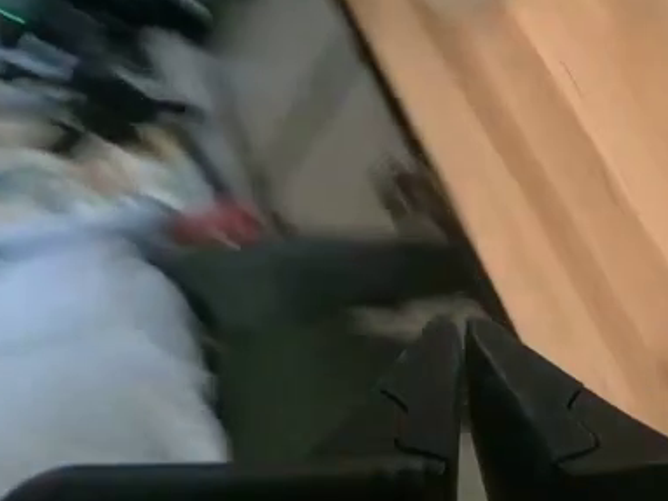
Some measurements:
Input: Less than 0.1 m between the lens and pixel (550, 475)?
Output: Yes
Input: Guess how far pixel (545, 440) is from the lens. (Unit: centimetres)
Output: Around 6.1 cm
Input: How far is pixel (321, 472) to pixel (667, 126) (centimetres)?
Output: Around 36.2 cm
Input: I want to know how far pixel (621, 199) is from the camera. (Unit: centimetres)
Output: Around 35.2 cm
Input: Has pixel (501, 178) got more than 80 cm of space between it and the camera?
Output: No
